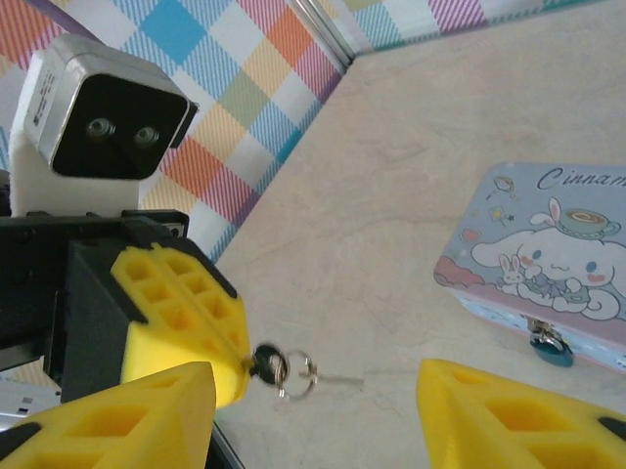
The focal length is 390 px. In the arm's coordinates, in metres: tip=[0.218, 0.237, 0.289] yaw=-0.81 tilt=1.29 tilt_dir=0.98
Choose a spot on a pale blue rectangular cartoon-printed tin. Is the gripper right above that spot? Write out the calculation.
Pale blue rectangular cartoon-printed tin: at (535, 251)
Going straight down, the gripper lands: below the picture
Error right in the picture ≈ 0.059 m
Error up in the picture ≈ 0.149 m
Picture right, in the arm's axes = (cos(yaw), sin(yaw)) = (cos(-0.81), sin(-0.81)) = (0.689, -0.724)
Picture up, in the arm's axes = (-sin(yaw), cos(yaw)) = (0.724, 0.689)
Move = error right × picture right + error up × picture up = 0.059 × (0.689, -0.724) + 0.149 × (0.724, 0.689) = (0.149, 0.060) m
Goal = tip + move = (0.218, 0.237) + (0.149, 0.060) = (0.367, 0.297) m
Distance to move = √(0.149² + 0.060²) = 0.161 m
Lined up (within 0.02 m)? 0.161 ≥ 0.02, so no
